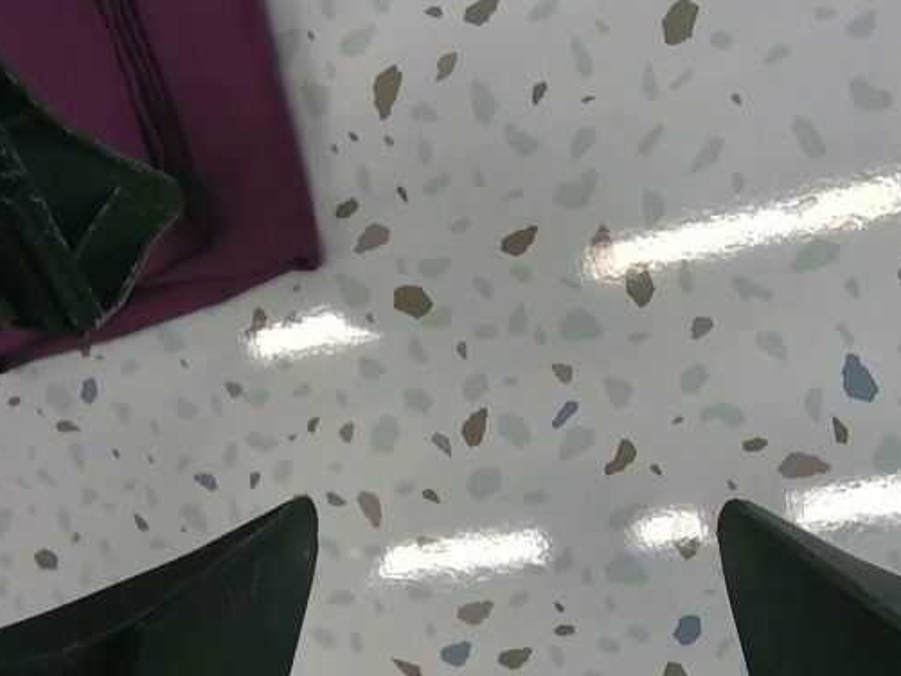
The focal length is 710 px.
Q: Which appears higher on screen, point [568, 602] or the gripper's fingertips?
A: the gripper's fingertips
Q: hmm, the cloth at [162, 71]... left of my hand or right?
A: left
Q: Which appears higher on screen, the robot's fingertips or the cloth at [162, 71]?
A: the cloth at [162, 71]
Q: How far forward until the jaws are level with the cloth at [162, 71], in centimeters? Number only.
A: 27.5
